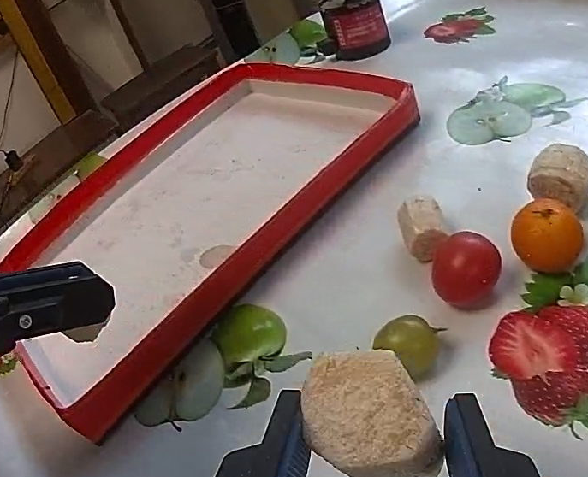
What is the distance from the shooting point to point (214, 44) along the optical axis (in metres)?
2.15

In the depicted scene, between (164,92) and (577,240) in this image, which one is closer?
(577,240)

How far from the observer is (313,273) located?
284 millimetres

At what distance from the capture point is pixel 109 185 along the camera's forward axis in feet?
1.38

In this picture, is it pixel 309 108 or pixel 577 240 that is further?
pixel 309 108

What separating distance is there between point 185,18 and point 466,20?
2016 millimetres

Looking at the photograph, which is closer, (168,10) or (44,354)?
(44,354)

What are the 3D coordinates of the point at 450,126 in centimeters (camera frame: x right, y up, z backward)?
(10.5, 7.8, -34.4)

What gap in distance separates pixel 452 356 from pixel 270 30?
205.4cm

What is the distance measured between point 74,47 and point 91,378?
2055 millimetres

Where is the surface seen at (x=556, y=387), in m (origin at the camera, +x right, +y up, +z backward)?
(0.104, -0.059, -0.185)

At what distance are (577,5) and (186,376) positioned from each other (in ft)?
1.59

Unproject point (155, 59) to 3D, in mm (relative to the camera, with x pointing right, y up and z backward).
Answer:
(-638, 800, -2218)

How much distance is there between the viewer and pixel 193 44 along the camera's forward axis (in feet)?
7.51

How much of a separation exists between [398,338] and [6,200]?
6.293ft

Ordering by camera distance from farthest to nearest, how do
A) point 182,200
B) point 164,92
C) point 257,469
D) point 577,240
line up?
point 164,92 → point 182,200 → point 577,240 → point 257,469

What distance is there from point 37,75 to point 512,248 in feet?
7.02

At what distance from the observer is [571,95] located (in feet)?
1.06

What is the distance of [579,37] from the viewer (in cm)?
38.5

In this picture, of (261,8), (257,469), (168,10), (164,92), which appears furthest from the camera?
(168,10)

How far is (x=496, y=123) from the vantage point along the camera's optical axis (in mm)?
328

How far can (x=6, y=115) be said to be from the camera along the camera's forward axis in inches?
75.78

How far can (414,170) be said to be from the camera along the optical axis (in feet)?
1.05
